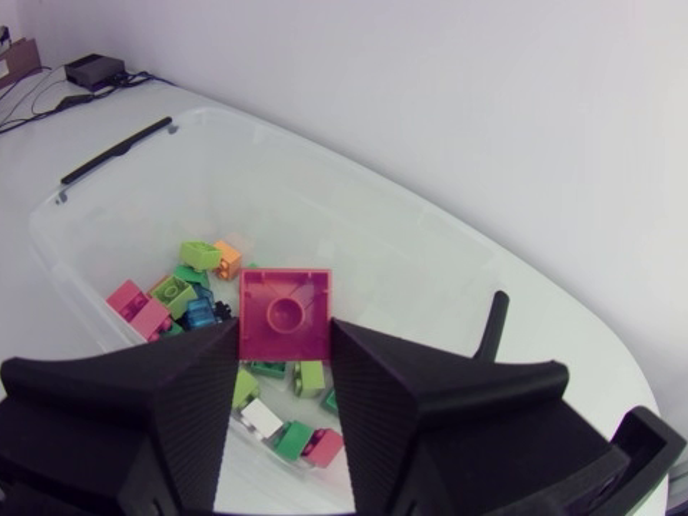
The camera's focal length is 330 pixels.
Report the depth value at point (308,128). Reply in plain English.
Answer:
About 0.560 m from the camera.
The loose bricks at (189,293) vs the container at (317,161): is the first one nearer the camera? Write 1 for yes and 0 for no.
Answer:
0
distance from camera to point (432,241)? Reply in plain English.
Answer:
The camera is 0.220 m from point (432,241).
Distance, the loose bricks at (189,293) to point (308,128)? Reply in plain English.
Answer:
Approximately 0.405 m.
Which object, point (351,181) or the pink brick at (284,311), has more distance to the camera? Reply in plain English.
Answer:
Probably point (351,181).
